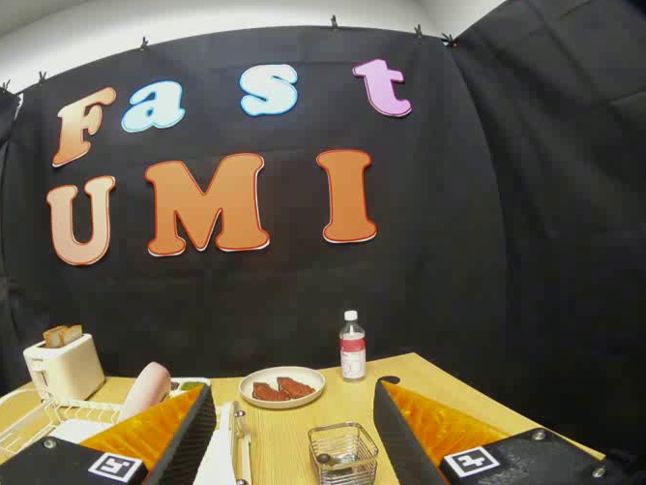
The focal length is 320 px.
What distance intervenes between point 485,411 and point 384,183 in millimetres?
728

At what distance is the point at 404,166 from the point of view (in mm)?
924

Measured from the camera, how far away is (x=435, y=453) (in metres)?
0.075

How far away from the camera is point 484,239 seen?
0.911 m

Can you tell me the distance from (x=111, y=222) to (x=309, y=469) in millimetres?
883

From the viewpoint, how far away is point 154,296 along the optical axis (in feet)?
2.598

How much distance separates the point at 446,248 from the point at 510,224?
0.251 metres

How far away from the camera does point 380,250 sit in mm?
894

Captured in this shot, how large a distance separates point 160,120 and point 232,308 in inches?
27.81

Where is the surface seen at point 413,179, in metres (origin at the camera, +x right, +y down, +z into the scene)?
(0.278, -0.220, 0.926)

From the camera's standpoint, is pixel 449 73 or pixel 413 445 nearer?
pixel 413 445

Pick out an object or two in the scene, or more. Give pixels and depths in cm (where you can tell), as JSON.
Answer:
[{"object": "cream toaster", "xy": [64, 367], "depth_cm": 44.6}, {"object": "shallow white dish", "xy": [281, 388], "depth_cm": 65.2}, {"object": "white wire dish rack", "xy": [35, 421]}, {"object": "small clear plastic bottle", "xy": [352, 348]}, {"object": "small clear square basket", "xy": [344, 458]}, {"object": "pale pink round plate", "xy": [146, 392]}]

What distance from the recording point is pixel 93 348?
0.605 meters

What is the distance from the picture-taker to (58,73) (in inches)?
31.28

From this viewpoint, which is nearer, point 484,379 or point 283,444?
point 283,444

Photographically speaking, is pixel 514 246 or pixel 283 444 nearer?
pixel 283 444

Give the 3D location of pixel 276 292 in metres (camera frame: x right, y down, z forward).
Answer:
(-0.126, 0.156, 0.842)

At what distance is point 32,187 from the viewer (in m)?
0.743
